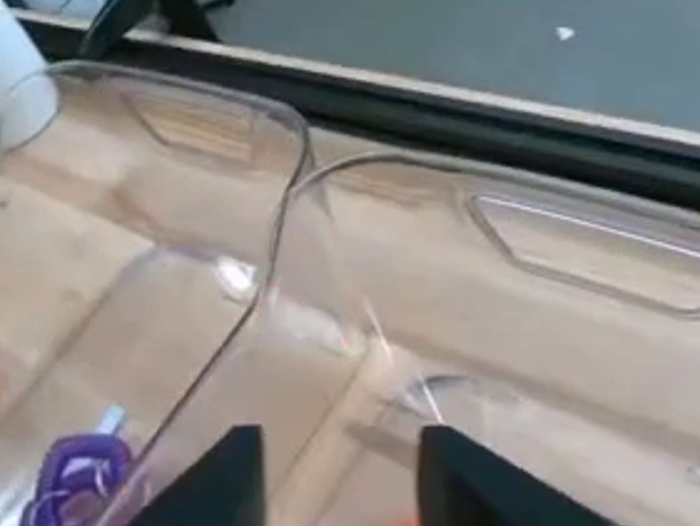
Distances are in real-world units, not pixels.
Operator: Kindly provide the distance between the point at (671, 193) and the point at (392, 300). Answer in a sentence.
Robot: The direct distance between the point at (671, 193) and the point at (392, 300) works out to 11.7 cm.
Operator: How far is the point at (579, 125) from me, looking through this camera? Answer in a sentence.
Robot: Measured from the camera, the point at (579, 125) is 35.2 cm away.
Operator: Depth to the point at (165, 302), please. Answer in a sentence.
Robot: Looking through the camera, the point at (165, 302) is about 38.5 cm away.
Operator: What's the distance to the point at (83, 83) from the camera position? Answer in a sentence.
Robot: The point at (83, 83) has a depth from the camera of 53.5 cm.
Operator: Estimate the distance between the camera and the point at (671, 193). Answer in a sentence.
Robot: In this image, the depth of the point at (671, 193) is roughly 33.1 cm.
